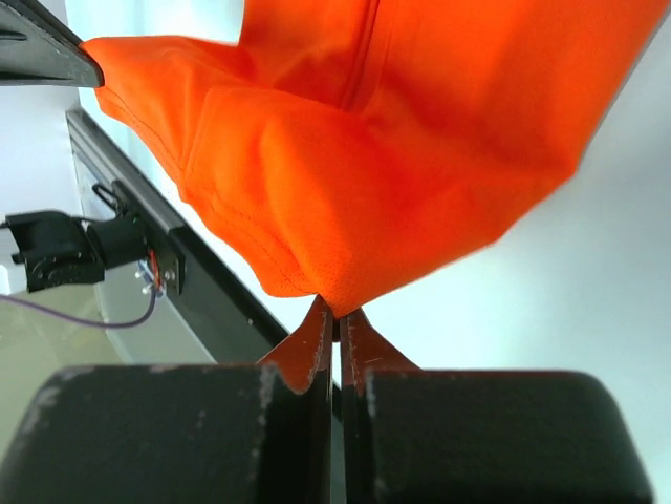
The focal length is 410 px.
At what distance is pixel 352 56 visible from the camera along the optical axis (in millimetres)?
218

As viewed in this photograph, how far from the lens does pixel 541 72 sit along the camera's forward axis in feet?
0.513

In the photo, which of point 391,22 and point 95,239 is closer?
point 391,22

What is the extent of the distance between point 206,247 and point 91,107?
30.9 cm

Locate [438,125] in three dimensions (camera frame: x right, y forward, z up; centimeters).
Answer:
(4.6, 19.2, 6.1)

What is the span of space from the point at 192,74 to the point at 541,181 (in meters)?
0.159

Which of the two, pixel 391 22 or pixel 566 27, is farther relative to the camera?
pixel 391 22

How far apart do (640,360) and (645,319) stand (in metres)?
0.020

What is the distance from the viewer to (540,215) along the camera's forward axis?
0.185 m

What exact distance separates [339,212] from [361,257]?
1.7 centimetres

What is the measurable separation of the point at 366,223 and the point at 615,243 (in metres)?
0.110

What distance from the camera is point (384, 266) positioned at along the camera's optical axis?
0.132 m

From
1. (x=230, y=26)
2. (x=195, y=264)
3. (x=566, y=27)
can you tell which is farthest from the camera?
(x=195, y=264)

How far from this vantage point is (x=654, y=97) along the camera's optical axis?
0.472 feet

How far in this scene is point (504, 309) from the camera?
0.212 metres

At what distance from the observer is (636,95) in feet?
0.482

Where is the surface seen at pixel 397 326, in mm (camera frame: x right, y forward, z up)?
(38, 271, -47)

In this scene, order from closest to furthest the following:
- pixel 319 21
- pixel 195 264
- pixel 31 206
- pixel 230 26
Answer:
pixel 319 21 → pixel 230 26 → pixel 195 264 → pixel 31 206

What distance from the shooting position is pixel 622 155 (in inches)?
6.13

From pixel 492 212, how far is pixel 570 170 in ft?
0.113

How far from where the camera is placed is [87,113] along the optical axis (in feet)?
2.015

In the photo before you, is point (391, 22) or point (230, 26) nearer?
point (391, 22)

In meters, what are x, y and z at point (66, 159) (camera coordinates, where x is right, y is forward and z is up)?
(-0.503, 0.746, 0.175)
